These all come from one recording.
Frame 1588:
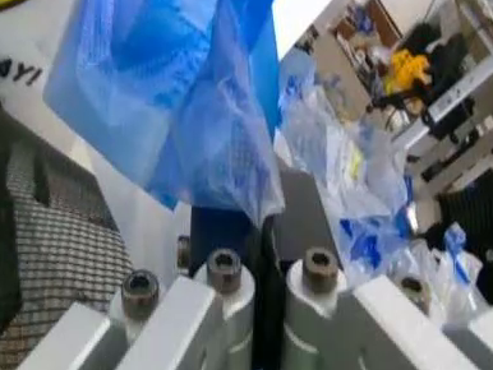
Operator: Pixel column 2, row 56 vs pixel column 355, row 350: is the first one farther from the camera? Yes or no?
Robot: Yes.
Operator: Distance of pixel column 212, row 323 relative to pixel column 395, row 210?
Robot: Roughly 1071 mm.
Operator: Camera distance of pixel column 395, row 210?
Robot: Roughly 1082 mm.
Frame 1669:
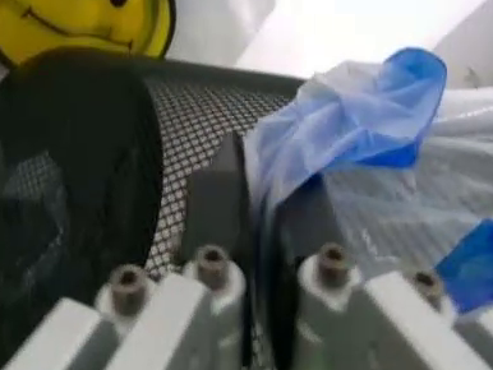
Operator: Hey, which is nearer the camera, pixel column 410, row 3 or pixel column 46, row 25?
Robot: Pixel column 46, row 25.
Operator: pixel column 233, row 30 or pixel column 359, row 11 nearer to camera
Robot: Pixel column 233, row 30.
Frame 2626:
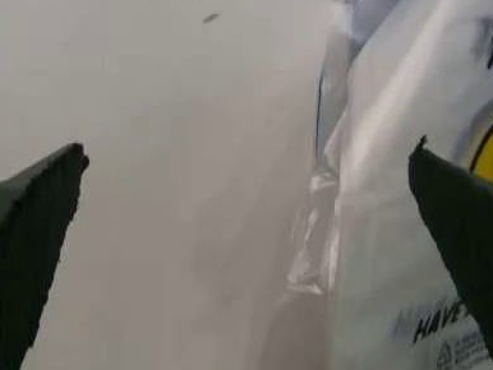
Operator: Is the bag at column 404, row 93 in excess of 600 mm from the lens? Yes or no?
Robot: No.
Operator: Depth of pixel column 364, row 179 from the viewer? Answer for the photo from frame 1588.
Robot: Roughly 1076 mm.
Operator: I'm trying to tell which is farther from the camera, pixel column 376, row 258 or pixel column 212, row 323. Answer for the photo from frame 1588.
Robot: Pixel column 376, row 258.
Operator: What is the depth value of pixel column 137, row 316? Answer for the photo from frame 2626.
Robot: Roughly 357 mm.
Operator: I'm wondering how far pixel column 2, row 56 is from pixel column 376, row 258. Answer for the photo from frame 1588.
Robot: Roughly 831 mm.
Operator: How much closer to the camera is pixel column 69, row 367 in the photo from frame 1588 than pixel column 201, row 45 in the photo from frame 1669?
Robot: 309 mm.
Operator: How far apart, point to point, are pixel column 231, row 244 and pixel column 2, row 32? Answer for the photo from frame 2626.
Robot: Roughly 215 mm.
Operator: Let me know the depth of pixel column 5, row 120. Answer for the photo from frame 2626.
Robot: Roughly 288 mm.
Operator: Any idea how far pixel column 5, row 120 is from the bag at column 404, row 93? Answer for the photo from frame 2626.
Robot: Roughly 279 mm.
